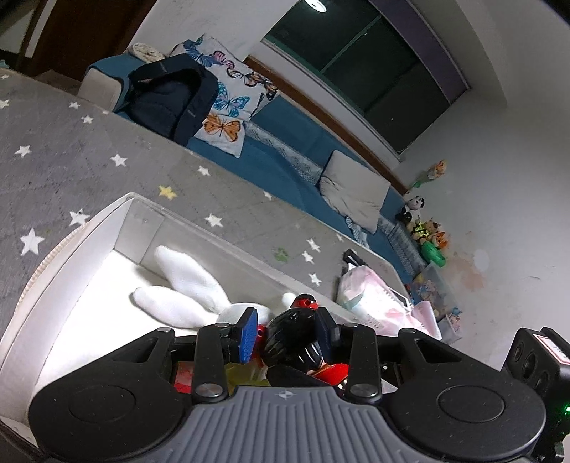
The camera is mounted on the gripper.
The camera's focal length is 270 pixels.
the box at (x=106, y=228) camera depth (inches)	6.2
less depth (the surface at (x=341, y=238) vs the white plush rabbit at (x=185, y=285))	white plush rabbit at (x=185, y=285)
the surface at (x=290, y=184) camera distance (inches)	63.0
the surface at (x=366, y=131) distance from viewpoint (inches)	94.7
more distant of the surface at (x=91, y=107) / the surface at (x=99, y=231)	surface at (x=91, y=107)
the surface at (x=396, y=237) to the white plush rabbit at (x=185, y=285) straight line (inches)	90.8
